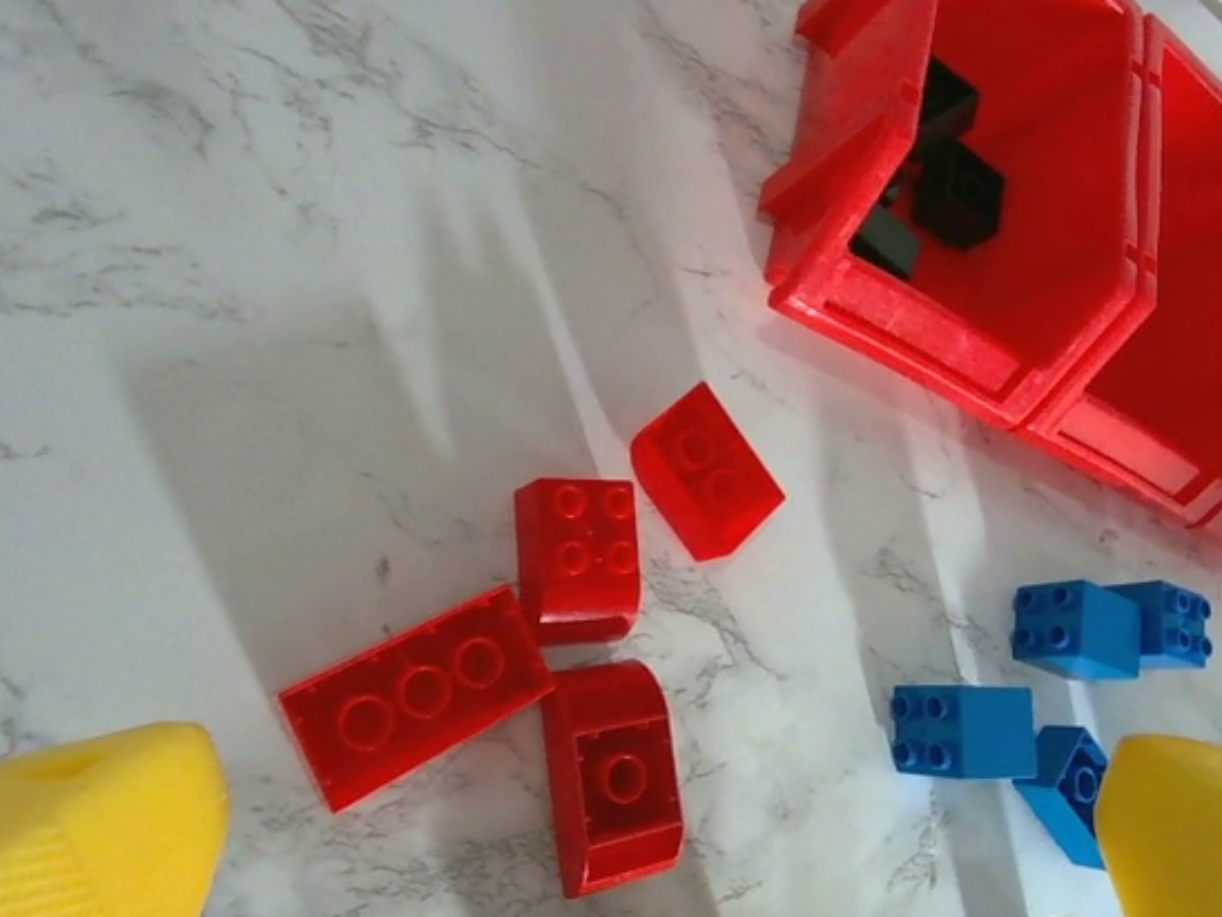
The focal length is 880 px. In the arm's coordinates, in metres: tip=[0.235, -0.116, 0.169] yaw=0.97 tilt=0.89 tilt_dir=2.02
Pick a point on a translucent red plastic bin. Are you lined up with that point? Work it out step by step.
Translucent red plastic bin: pixel (1142, 259)
Spot straight below the gripper: (363, 729)
Offset right in the image ≈ 0.252 m
Offset up in the image ≈ 0.170 m
Image right, in the arm's axes = (cos(yaw), sin(yaw)) = (cos(0.97), sin(0.97)) = (0.565, 0.825)
Image up, in the arm's axes = (-sin(yaw), cos(yaw)) = (-0.825, 0.565)
Move = offset right · image right + offset up · image up = 0.252 · (0.565, 0.825) + 0.170 · (-0.825, 0.565) = (0.002, 0.304) m
Goal = tip + move = (0.235, -0.116) + (0.002, 0.304) = (0.237, 0.188) m
Length of the move = √(0.002² + 0.304²) = 0.304 m
Lined up (within 0.02 m)? 0.304 ≥ 0.02, so no
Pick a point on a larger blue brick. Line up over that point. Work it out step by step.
Larger blue brick: pixel (955, 730)
Spot straight below the gripper: (363, 729)
Offset right in the image ≈ 0.196 m
Offset up in the image ≈ 0.000 m
Image right, in the arm's axes = (cos(yaw), sin(yaw)) = (cos(0.97), sin(0.97)) = (0.565, 0.825)
Image up, in the arm's axes = (-sin(yaw), cos(yaw)) = (-0.825, 0.565)
Move = offset right · image right + offset up · image up = 0.196 · (0.565, 0.825) + 0.000 · (-0.825, 0.565) = (0.111, 0.162) m
Goal = tip + move = (0.235, -0.116) + (0.111, 0.162) = (0.346, 0.046) m
Length of the move = √(0.111² + 0.162²) = 0.196 m
Already lined up (within 0.02 m)? 0.196 ≥ 0.02, so no
